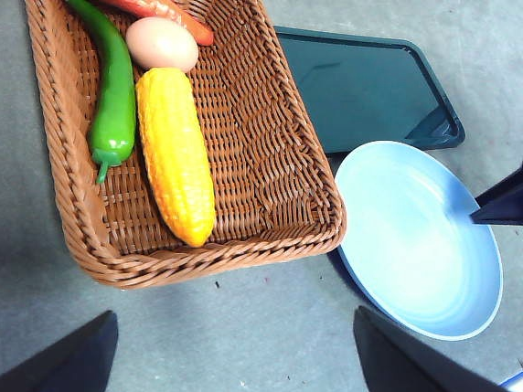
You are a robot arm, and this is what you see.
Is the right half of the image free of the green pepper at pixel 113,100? yes
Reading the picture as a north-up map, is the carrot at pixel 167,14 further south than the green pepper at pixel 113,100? no
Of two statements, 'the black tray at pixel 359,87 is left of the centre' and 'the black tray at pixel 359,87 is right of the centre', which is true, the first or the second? the second
